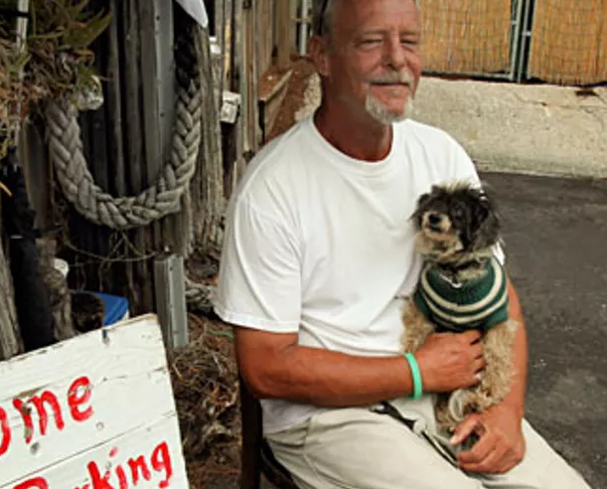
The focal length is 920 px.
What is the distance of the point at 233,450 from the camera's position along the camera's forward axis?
11.5ft

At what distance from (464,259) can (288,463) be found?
648 millimetres

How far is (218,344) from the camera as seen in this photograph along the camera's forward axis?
432 centimetres

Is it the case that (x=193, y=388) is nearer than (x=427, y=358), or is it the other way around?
(x=427, y=358)

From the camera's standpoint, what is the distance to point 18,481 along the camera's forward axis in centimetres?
138

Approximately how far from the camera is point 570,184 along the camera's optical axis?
777cm

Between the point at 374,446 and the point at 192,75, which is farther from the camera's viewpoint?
the point at 192,75

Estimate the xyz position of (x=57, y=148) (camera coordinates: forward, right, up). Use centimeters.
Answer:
(294, -80, 31)

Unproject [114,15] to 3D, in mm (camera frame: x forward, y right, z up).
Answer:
(3278, -675, 810)

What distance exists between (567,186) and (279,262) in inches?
233

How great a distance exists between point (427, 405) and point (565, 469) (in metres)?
0.36

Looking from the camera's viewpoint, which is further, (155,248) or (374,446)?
(155,248)

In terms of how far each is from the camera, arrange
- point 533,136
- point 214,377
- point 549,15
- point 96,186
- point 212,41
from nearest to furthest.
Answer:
point 96,186 → point 214,377 → point 212,41 → point 533,136 → point 549,15

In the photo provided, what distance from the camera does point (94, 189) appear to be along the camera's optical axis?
3.14 metres

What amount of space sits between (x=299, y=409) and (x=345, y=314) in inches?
10.2

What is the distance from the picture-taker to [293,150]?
231 centimetres

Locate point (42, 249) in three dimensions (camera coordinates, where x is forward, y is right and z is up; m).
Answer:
(1.97, -0.58, -0.01)

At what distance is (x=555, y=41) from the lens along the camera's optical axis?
35.2 feet

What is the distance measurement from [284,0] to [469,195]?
758cm

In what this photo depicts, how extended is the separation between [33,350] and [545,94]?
30.4 ft

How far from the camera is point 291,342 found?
7.07ft

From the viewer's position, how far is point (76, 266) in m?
3.46

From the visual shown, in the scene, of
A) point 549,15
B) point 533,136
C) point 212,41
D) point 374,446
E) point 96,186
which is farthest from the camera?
point 549,15
